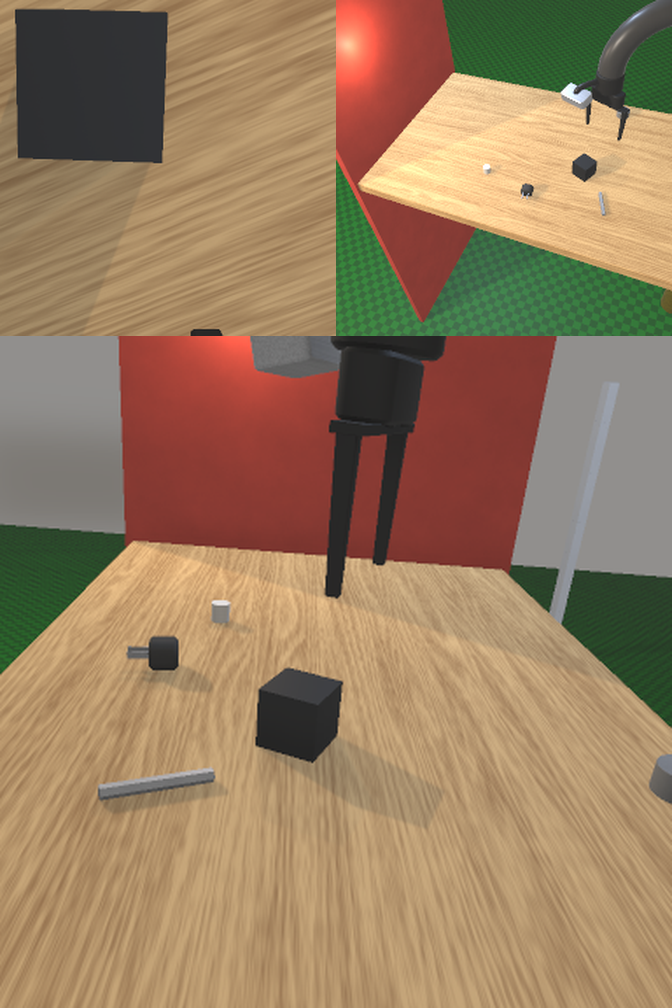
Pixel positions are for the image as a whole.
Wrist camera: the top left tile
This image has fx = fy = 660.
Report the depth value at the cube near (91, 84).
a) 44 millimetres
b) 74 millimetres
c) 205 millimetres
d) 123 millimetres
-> c
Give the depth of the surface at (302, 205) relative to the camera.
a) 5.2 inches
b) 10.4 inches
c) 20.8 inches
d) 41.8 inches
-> b
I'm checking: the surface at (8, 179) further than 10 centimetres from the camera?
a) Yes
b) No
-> a
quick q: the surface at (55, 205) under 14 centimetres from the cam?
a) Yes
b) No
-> b
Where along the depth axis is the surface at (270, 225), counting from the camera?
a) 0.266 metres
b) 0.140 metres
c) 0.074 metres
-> a
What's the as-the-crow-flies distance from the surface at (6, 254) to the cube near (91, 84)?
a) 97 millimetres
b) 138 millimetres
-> a
